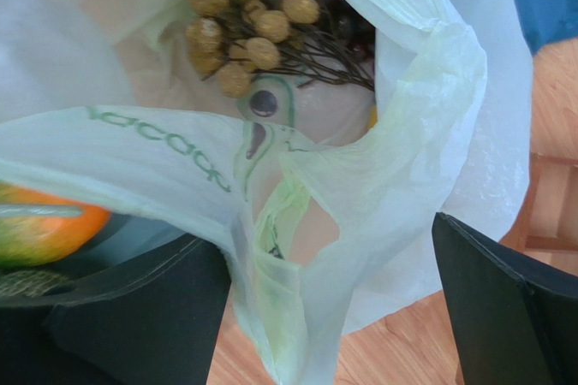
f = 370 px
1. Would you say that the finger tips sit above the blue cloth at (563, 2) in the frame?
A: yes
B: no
B
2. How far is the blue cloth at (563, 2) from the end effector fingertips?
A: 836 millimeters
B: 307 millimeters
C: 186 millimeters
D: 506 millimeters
B
